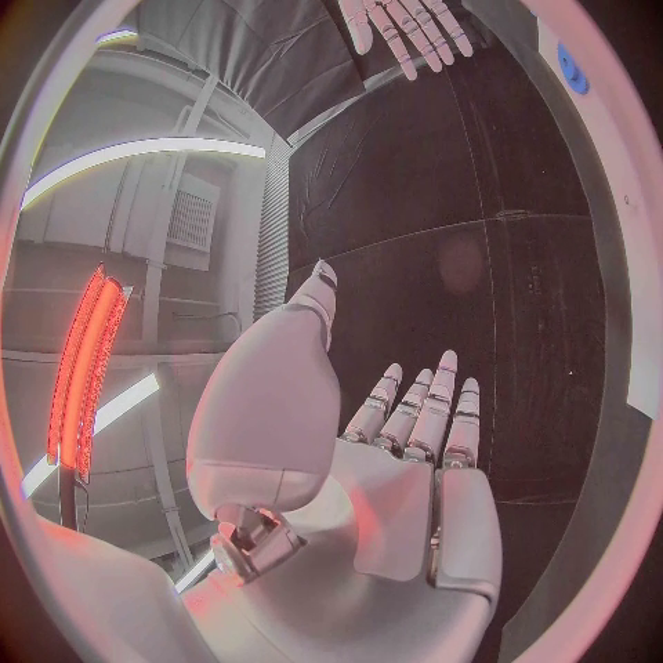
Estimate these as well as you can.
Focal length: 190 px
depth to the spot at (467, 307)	0.49 meters
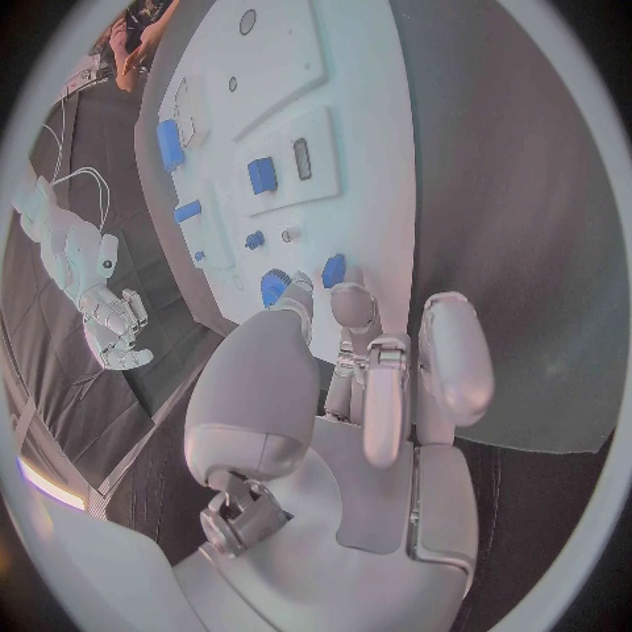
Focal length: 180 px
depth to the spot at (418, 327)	0.14 meters
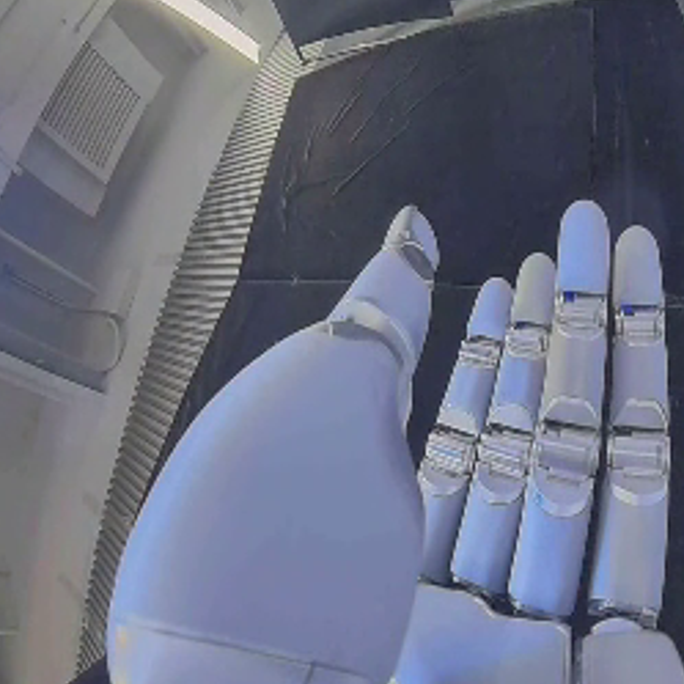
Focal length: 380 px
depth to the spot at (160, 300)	1.63 meters
